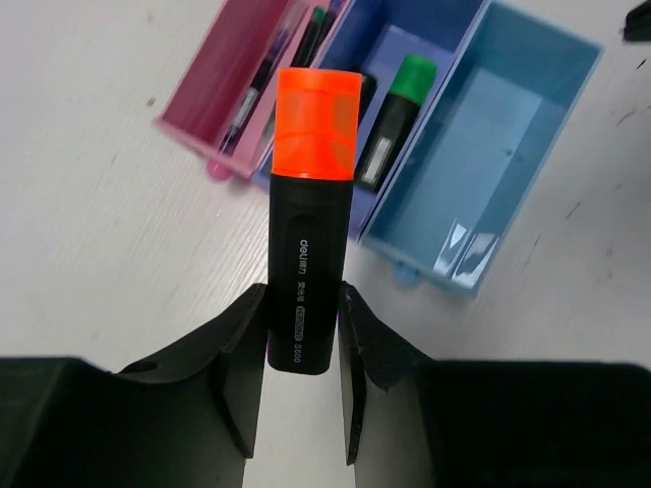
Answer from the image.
What is the distance between the light blue bin at (x=458, y=188) and the orange-ended highlighter at (x=317, y=107), measured point to point? Report lengths in millimetres. No need to be exact. Leave out the unit. Answer: 211
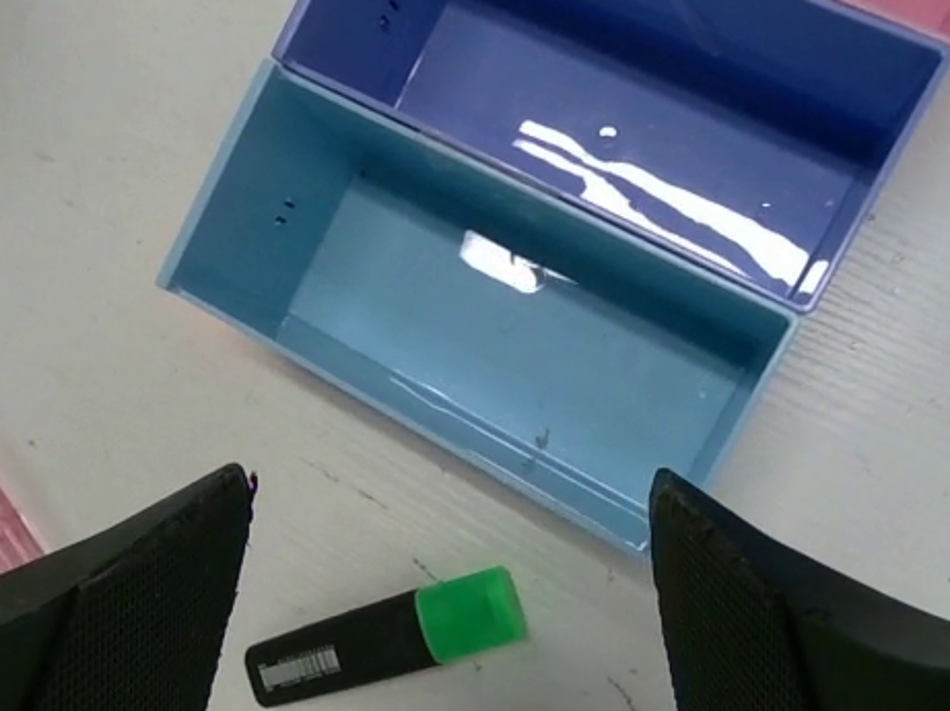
What is the distance between the green highlighter at (x=446, y=621) and the light blue bin at (x=551, y=347), measured point to point? Report lengths in millimetres. No need to be exact. Leave out the unit. Answer: 102
